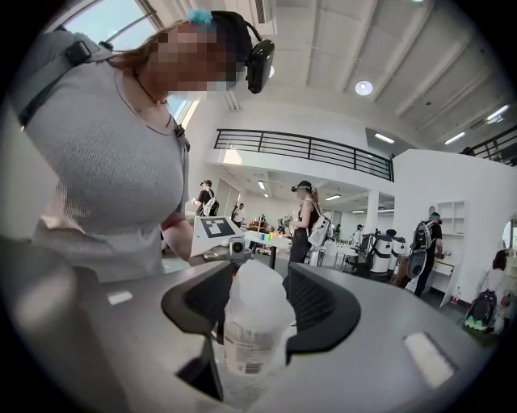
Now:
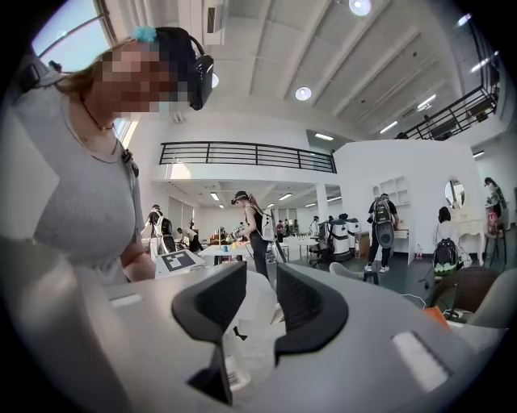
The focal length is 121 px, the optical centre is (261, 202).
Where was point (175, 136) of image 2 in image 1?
[231, 123]
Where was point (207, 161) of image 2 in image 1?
[259, 150]
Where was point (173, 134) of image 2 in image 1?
[228, 121]
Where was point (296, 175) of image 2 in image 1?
[350, 176]
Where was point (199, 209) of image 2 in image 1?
[245, 194]
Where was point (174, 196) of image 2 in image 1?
[224, 179]
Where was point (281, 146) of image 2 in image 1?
[337, 142]
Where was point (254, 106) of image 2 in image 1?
[310, 97]
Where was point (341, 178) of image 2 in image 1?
[397, 189]
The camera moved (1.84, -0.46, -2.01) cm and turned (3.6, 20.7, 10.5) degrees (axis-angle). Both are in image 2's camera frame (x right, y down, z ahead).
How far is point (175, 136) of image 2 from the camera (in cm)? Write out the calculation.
Match in image 1: (231, 123)
Lens distortion: too large to triangulate
Depth by eye ~ 328.1 cm
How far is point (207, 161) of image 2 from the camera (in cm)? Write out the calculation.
Match in image 1: (259, 150)
Lens distortion: small
With the camera's turn undone = (259, 150) rotated by (-3.6, -20.7, -10.5) degrees = (204, 160)
Parallax in x = 204 - 207 = -3 px, too small to triangulate
Depth by eye ~ 327.9 cm
